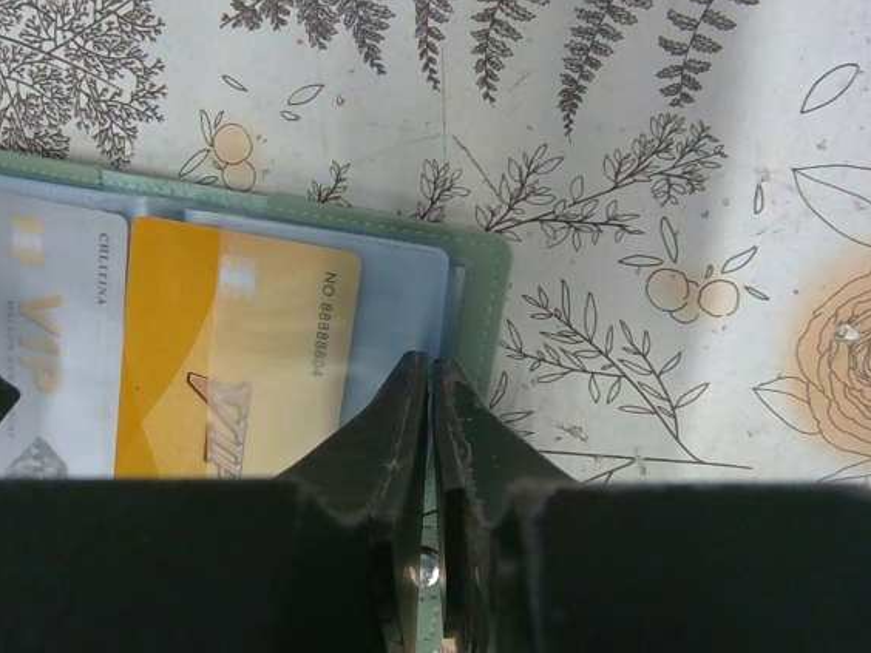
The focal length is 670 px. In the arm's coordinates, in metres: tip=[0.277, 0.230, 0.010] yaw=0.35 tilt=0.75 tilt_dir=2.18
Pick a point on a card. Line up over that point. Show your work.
Card: pixel (238, 324)
Spot straight below the gripper: (438, 363)
Offset right in the picture ≈ -0.044 m
Offset up in the picture ≈ 0.010 m
Picture right, in the arm's axes = (cos(yaw), sin(yaw)) = (cos(0.35), sin(0.35)) = (0.939, 0.343)
Picture up, in the arm's axes = (-sin(yaw), cos(yaw)) = (-0.343, 0.939)
Move = offset right × picture right + offset up × picture up = -0.044 × (0.939, 0.343) + 0.010 × (-0.343, 0.939) = (-0.045, -0.006) m
New position = tip + move = (0.277, 0.230) + (-0.045, -0.006) = (0.232, 0.224) m
Length of the move = √((-0.045)² + (-0.006)²) = 0.045 m
Already lined up (within 0.02 m)? 0.045 ≥ 0.02, so no
